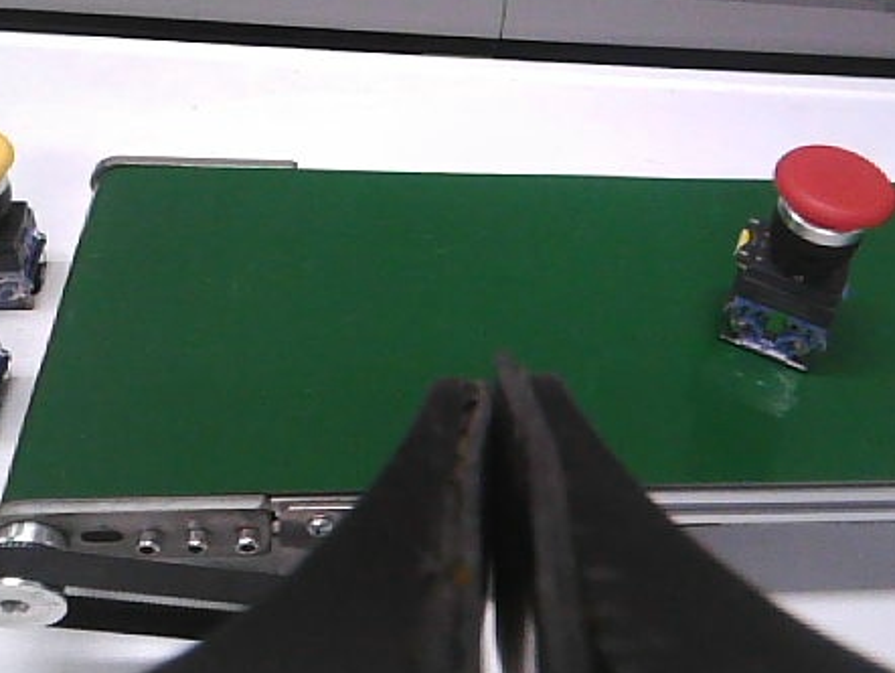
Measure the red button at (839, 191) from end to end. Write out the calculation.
True span ≈ 3.8 cm
Opposite edges: (781, 162), (889, 216)
Span in the image = √((889 - 781)² + (216 - 162)²) = 121 px
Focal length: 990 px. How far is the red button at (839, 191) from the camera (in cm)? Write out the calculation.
Depth = focal length × true span / span in the image = 990 × 3.8 / 121 = 31.1 cm
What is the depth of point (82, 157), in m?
0.50
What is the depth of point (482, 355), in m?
0.35
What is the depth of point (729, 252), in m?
0.40
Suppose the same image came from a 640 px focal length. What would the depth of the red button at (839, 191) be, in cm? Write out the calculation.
Depth = focal length × true span / span in the image = 640 × 3.8 / 121 = 20.1 cm
